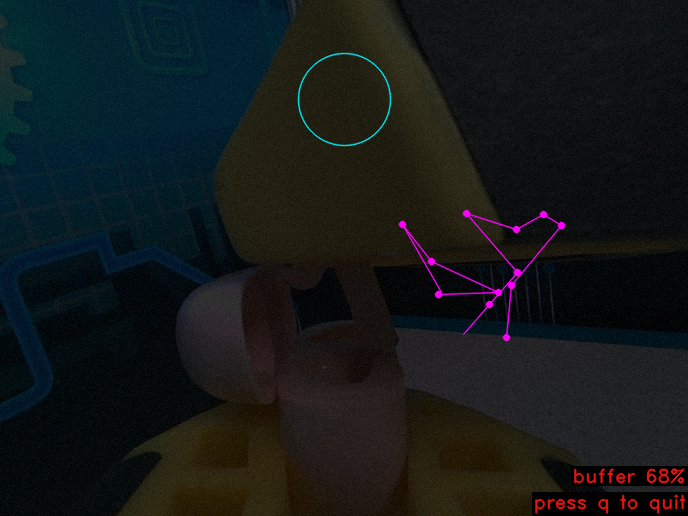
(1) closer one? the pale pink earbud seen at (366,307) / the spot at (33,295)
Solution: the pale pink earbud seen at (366,307)
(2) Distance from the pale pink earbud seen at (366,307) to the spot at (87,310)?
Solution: 507 mm
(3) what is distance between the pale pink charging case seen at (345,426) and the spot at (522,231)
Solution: 35 mm
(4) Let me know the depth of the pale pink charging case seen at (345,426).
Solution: 56 mm
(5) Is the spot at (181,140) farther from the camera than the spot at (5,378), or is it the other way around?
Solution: the spot at (181,140)
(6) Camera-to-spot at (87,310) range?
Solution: 476 mm
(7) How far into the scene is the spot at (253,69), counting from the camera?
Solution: 686 mm
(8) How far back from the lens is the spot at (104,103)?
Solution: 501 mm
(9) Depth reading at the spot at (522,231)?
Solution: 38 mm
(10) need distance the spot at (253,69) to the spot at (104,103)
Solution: 263 mm
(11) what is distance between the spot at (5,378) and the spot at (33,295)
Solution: 85 mm
